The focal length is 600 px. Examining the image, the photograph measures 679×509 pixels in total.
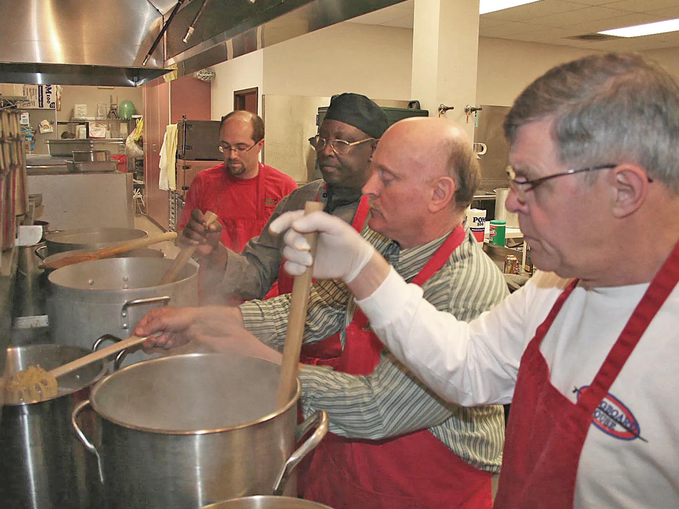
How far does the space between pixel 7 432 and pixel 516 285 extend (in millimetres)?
2418

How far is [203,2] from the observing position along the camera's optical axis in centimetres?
144

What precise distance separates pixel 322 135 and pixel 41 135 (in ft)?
30.7

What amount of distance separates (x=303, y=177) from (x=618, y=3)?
16.3 ft

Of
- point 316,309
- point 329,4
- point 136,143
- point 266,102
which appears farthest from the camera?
point 136,143

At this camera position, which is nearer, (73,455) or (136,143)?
(73,455)

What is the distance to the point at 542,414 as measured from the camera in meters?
1.01

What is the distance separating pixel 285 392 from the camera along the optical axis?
1.03 meters

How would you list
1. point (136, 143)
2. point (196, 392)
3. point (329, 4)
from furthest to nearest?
point (136, 143), point (196, 392), point (329, 4)

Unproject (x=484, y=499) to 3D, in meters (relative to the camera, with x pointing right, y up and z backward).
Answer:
(0.37, -0.63, -1.55)

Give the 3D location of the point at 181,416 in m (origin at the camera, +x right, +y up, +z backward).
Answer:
(-0.34, -0.35, -1.28)

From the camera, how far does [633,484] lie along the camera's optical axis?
34.8 inches

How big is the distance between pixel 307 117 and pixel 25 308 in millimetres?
4109

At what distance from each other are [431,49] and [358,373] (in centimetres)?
368

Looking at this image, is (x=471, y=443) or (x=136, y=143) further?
(x=136, y=143)

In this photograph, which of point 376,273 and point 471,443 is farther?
point 471,443

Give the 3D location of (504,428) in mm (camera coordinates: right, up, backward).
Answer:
(403, -425, -1469)

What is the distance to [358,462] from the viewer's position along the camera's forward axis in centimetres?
146

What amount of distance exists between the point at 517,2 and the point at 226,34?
4119 millimetres

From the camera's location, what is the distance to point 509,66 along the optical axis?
6639 millimetres

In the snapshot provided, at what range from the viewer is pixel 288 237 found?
1033 mm

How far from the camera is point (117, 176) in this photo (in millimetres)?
3871

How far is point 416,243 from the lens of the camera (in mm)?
1533
